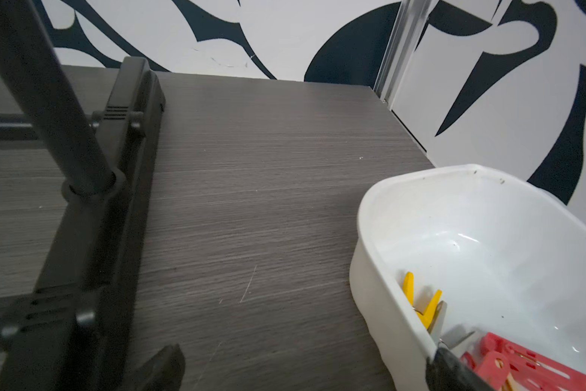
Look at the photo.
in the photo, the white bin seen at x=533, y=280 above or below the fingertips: Above.
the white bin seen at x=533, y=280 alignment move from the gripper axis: 17 centimeters right and 4 centimeters down.
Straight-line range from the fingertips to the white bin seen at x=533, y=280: 19 centimeters.
